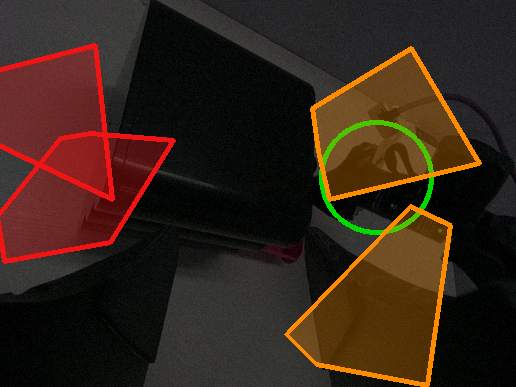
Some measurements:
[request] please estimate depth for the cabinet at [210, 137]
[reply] 26.6 cm
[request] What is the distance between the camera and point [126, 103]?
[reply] 23.4 cm
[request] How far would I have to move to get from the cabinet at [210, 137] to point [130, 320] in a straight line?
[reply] 19.4 cm
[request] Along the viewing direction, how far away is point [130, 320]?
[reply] 9.3 cm
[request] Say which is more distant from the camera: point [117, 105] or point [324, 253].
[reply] Point [117, 105]
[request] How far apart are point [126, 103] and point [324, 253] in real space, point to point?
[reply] 19.4 cm
